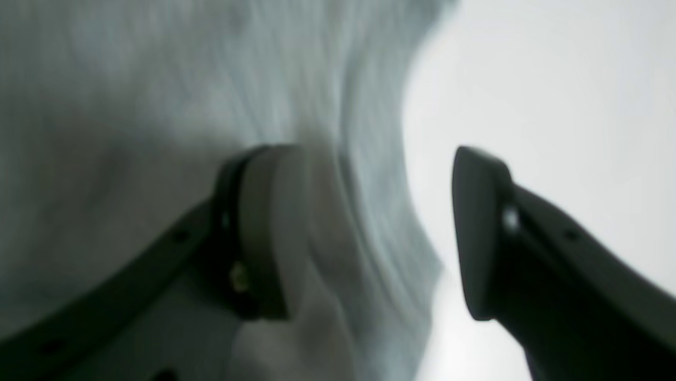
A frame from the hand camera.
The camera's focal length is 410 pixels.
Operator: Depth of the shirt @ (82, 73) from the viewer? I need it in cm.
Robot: 17.9
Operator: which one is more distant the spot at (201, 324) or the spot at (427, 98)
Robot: spot at (427, 98)
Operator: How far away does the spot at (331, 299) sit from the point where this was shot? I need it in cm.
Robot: 17.2
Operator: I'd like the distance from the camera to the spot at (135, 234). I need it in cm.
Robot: 17.2
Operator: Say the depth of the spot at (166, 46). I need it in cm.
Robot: 18.4
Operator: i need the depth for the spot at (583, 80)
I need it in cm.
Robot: 19.8
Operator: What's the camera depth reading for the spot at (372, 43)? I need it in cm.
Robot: 19.0
